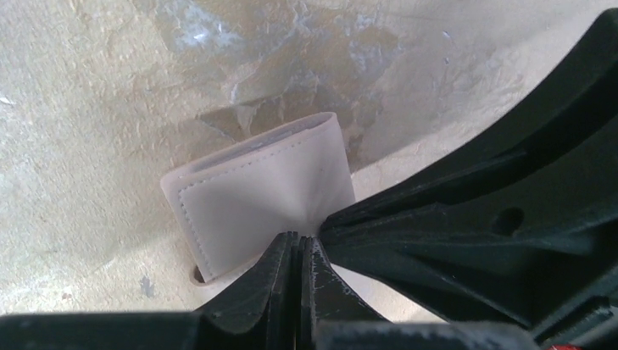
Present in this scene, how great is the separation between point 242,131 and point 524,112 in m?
0.10

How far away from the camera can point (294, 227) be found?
0.505 feet

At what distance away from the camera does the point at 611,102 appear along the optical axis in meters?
0.09

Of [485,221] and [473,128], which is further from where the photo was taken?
[473,128]

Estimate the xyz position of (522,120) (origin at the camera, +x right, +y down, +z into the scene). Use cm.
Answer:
(6.4, -1.6, 10.8)

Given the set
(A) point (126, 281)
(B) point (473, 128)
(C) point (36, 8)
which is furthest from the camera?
(B) point (473, 128)

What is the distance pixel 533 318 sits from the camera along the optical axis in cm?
11.1

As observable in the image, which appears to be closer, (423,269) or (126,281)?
(423,269)

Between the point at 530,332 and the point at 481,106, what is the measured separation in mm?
139

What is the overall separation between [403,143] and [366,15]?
2.68 inches

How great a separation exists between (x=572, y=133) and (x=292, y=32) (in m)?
0.11

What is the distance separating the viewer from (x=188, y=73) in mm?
138

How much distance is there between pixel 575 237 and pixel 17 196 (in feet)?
0.56

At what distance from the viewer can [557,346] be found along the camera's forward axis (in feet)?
0.37

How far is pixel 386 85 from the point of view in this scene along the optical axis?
179 millimetres

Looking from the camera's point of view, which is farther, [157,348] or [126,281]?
[126,281]

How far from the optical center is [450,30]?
0.19 meters

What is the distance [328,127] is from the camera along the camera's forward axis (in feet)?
0.51

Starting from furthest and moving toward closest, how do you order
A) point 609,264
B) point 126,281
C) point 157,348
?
point 126,281
point 609,264
point 157,348

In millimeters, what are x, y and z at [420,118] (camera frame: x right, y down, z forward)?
(60, -30, 195)

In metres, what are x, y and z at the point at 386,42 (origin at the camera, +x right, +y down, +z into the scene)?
(0.036, -0.062, 0.171)

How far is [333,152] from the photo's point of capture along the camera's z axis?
15.8cm

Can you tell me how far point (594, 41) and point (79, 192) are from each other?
0.17 m
